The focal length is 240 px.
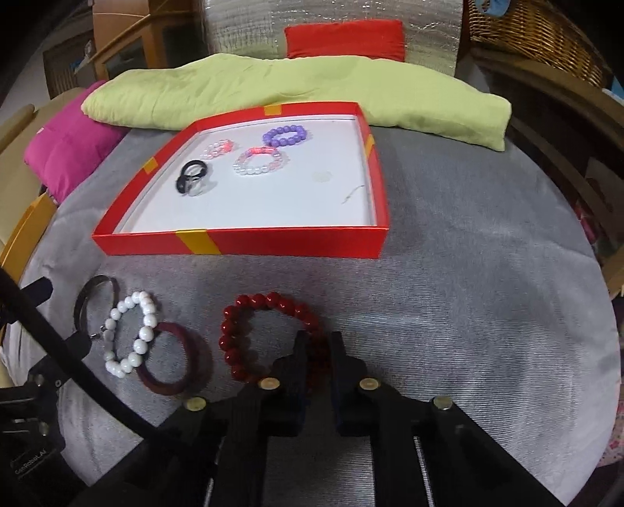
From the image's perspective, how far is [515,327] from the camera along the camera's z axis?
126mm

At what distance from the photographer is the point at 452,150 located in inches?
10.75

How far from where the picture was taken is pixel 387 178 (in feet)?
0.714

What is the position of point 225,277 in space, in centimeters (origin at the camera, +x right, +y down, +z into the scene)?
(-6.2, 0.2, 15.6)

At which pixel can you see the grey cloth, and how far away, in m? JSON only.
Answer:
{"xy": [467, 311], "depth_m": 0.136}

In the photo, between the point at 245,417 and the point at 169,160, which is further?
the point at 169,160

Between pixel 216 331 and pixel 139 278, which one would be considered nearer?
pixel 216 331

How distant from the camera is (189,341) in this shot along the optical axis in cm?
12.8

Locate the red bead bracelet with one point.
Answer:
[249,335]

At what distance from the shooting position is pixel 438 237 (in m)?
0.173

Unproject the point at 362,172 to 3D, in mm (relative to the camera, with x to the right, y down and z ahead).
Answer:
(45, -99, 214)

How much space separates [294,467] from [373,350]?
0.077 metres

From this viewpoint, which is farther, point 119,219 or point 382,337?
point 119,219

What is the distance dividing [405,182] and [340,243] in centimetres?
12.2

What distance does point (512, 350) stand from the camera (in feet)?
0.383

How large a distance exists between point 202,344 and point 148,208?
0.589ft

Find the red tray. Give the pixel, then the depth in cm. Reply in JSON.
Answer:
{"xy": [242, 241], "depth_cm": 15.1}

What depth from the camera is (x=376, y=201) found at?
0.556ft

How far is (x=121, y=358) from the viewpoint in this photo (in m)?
0.122

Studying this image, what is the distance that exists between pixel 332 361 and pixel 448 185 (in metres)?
0.227
